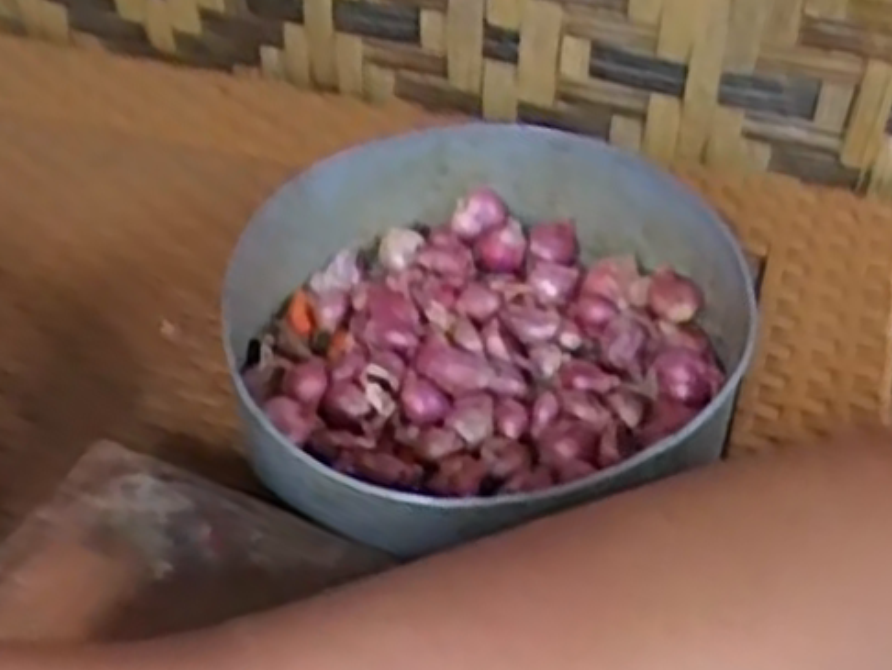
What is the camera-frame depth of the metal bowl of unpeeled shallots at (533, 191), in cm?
48.3
